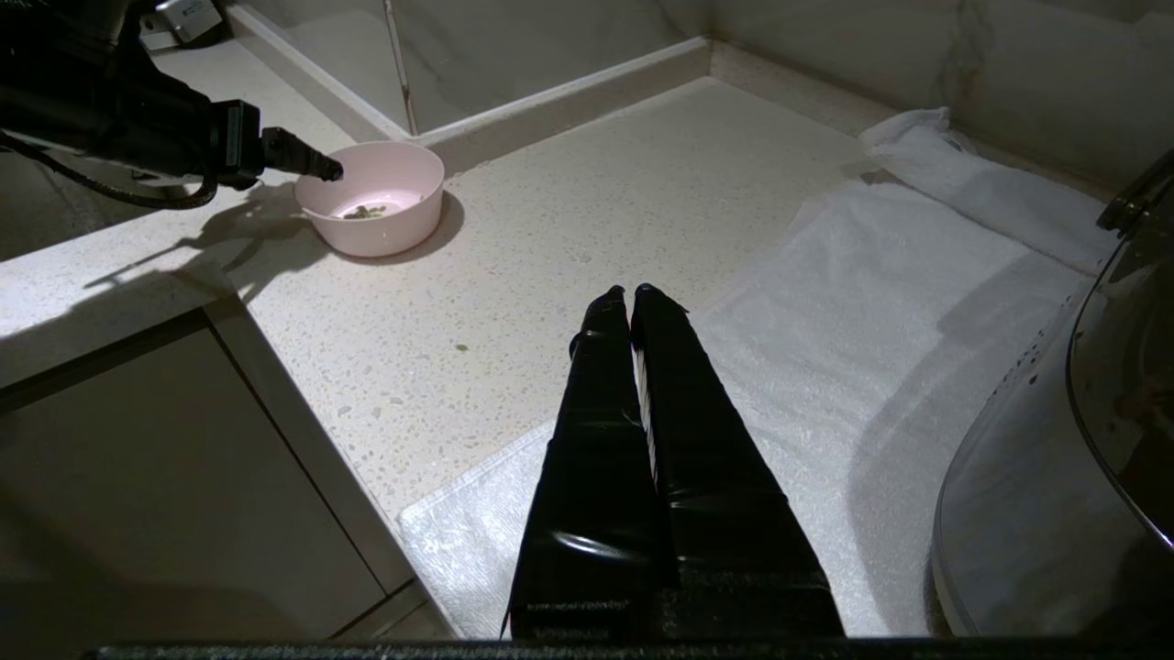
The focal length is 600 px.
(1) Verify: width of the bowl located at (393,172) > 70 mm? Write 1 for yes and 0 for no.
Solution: 1
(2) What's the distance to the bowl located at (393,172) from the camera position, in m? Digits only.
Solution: 0.540
